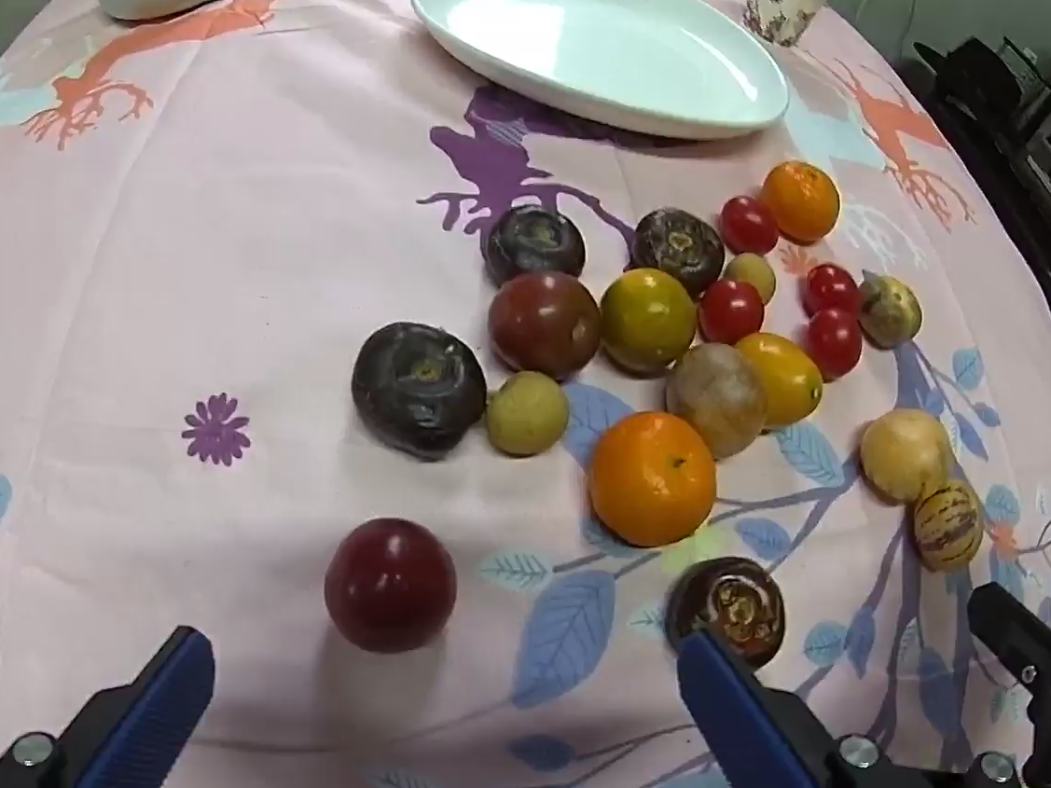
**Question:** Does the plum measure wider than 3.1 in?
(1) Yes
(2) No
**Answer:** (2)

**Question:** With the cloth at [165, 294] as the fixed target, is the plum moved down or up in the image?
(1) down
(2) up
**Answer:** (2)

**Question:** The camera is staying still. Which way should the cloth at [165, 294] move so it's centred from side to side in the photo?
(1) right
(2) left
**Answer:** (1)

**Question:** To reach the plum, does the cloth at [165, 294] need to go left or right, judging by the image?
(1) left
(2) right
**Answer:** (2)

